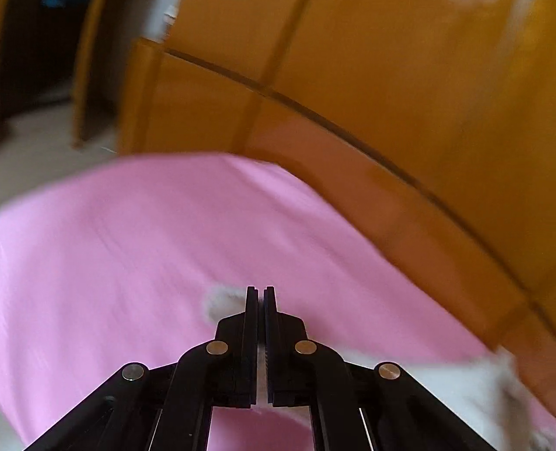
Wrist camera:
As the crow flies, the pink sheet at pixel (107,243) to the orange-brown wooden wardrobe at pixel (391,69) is 20.9 inches.
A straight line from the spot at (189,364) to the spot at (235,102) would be 24.5 inches long.
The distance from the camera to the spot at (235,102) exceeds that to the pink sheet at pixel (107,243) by 13.7 inches.
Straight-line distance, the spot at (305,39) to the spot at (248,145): 11.1 inches.
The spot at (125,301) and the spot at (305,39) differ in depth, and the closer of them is the spot at (125,301).
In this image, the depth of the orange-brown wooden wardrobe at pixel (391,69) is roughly 16.3 inches.
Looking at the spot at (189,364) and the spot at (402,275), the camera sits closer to the spot at (189,364).
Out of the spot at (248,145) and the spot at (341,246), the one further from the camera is the spot at (248,145).
